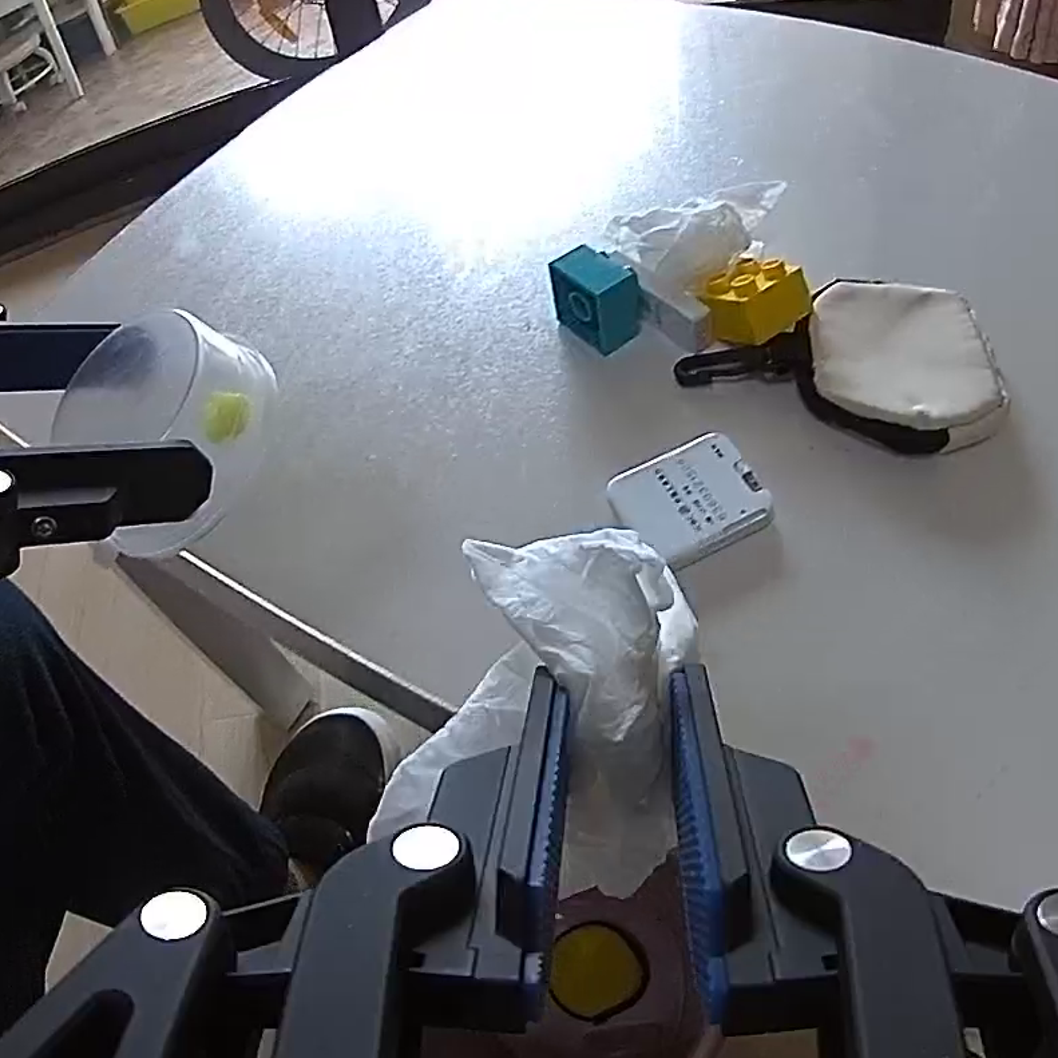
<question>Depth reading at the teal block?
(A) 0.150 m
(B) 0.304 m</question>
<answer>(B) 0.304 m</answer>
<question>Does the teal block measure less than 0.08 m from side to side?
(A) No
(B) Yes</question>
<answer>(B) Yes</answer>
